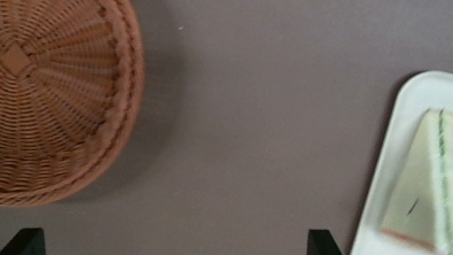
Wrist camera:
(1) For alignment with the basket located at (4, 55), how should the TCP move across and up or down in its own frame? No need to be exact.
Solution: left 0.20 metres and up 0.04 metres
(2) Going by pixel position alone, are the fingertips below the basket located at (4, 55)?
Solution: yes
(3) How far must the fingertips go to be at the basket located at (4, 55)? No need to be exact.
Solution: 0.37 metres
